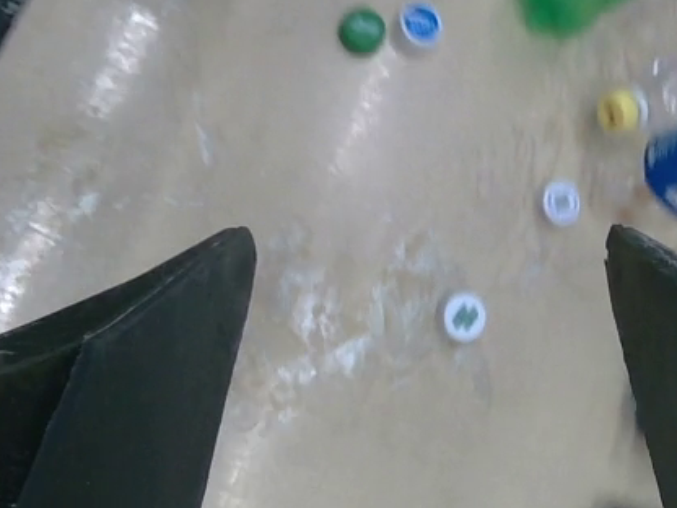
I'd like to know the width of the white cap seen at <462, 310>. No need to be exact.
Approximately 0.03m.
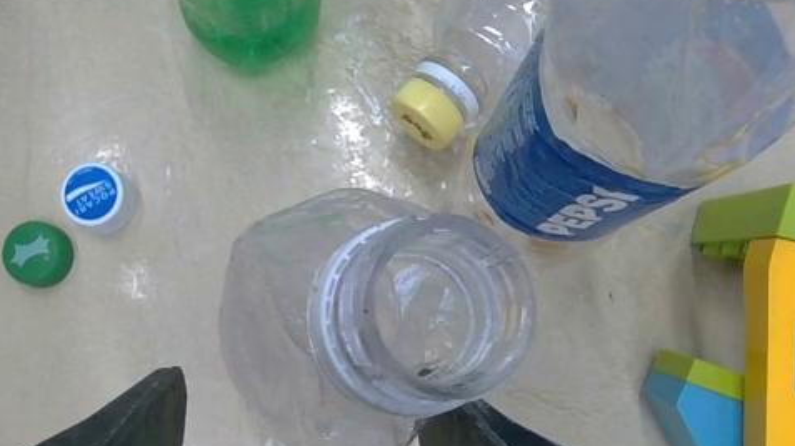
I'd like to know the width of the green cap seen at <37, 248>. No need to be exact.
Approximately 0.03m.
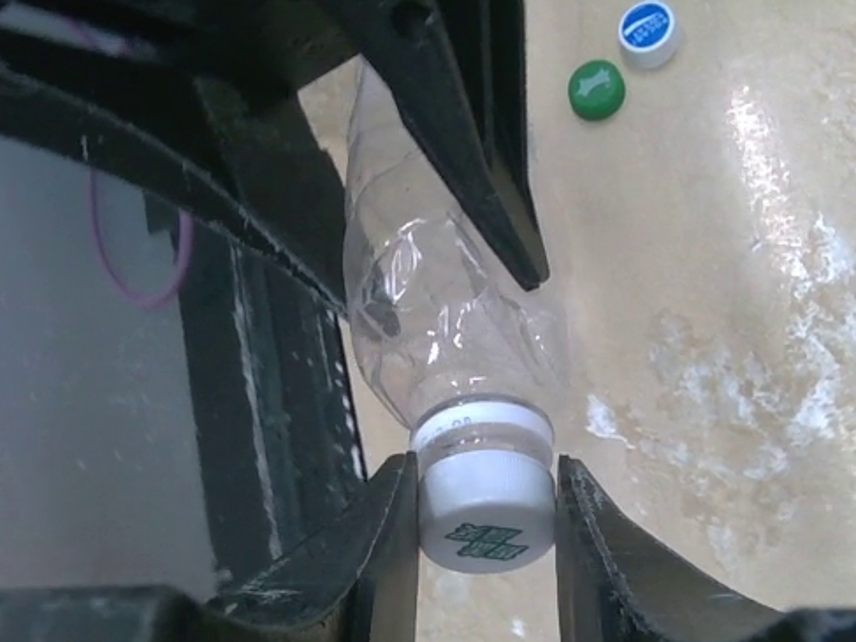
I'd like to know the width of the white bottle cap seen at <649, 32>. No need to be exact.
Approximately 0.03m.
